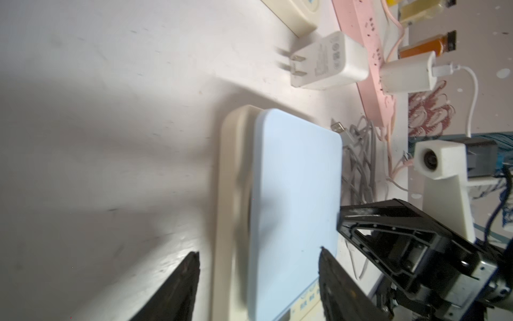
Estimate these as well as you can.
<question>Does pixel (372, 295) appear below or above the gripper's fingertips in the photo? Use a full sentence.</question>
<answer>In the photo, pixel (372, 295) is below the gripper's fingertips.</answer>
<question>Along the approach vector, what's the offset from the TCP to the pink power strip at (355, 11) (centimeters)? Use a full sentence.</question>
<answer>Ignoring sideways offset, the pink power strip at (355, 11) is ahead of the fingertips along the gripper's axis by 22.1 centimeters.</answer>
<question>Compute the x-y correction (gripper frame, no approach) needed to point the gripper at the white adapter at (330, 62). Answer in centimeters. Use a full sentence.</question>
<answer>Aligning the claw with the white adapter at (330, 62) in the gripper frame takes 6.3 centimeters to the right and 8.5 centimeters up.</answer>
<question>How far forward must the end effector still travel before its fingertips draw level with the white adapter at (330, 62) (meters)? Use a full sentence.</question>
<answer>The forward offset of the white adapter at (330, 62) from the gripper's fingertips along the approach axis is 0.105 meters.</answer>
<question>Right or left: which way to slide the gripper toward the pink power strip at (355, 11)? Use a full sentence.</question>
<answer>In the photo, the pink power strip at (355, 11) is found to the right of the gripper.</answer>
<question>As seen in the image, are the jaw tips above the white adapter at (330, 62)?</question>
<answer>No.</answer>
